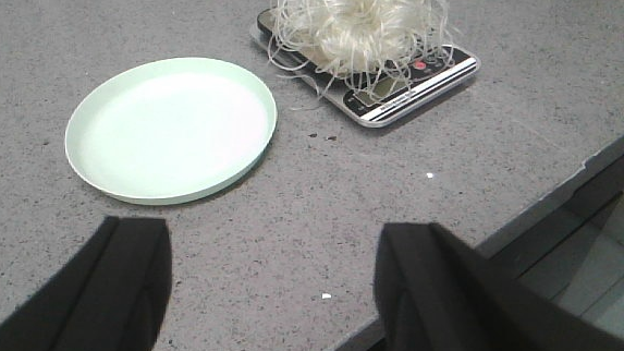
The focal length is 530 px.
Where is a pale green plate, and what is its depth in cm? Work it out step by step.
Pixel: (168, 133)
Endpoints: (66, 131), (272, 131)
Apparent size = 272 - 66 = 206 px
Physical size ~ 17.8 cm
Depth = focal length * physical size / apparent size = 530 * 17.8 / 206 = 45.8 cm
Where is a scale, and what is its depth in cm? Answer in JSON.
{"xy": [436, 73], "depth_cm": 49.6}
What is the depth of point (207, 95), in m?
0.514
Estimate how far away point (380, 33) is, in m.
0.460
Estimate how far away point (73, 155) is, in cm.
44.3
